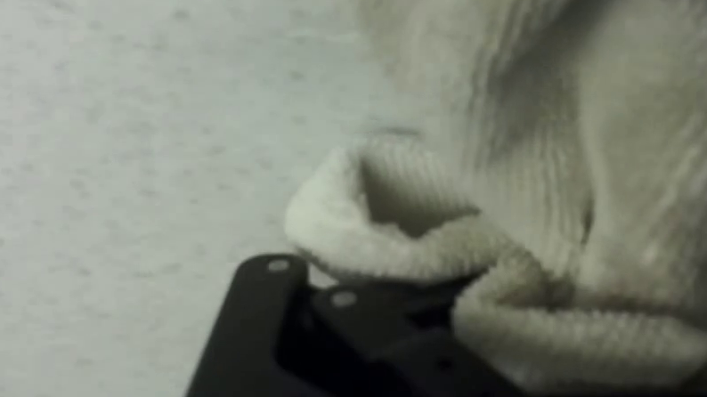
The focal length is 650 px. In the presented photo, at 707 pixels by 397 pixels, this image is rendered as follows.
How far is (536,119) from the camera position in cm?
11.1

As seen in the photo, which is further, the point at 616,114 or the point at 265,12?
the point at 265,12

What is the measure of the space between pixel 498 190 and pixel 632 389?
0.04m

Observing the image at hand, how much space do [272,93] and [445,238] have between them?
4.8cm

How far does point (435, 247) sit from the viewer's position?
0.413ft

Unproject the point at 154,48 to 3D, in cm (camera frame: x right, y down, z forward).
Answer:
(-4.1, -3.2, 14.0)

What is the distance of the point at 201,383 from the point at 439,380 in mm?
34

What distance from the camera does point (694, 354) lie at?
104mm

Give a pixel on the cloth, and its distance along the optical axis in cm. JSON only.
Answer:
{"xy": [658, 58], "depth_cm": 9.8}

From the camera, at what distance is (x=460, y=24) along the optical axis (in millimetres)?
103

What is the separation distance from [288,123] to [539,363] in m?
0.07

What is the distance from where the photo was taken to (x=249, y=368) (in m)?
0.10

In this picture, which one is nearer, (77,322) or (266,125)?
(266,125)

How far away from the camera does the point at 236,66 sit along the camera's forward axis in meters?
0.14

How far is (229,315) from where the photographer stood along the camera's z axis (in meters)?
0.12

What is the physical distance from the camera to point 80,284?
0.20 meters

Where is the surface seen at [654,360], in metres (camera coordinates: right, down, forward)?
(0.050, 0.027, 0.105)

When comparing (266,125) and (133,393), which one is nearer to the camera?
(266,125)
